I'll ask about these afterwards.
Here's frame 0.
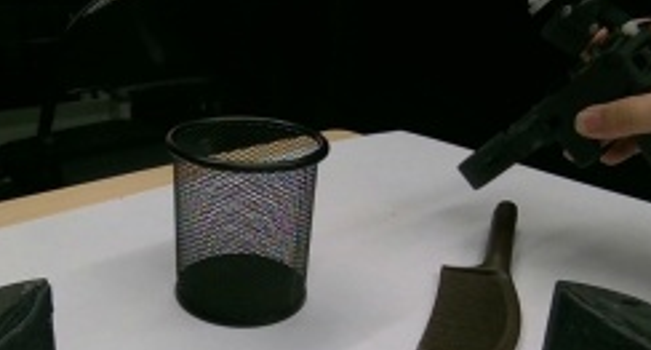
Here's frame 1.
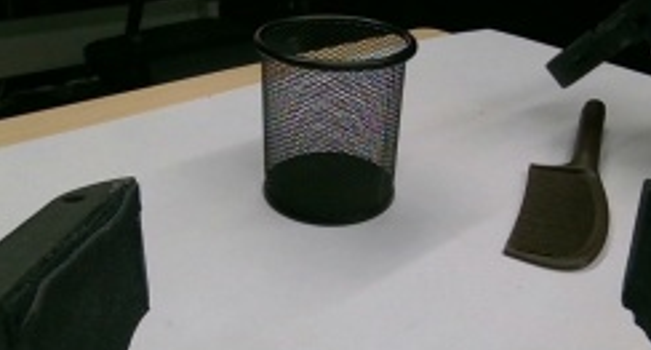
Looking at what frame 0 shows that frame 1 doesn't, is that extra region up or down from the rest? up
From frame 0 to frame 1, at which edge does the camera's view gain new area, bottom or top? bottom
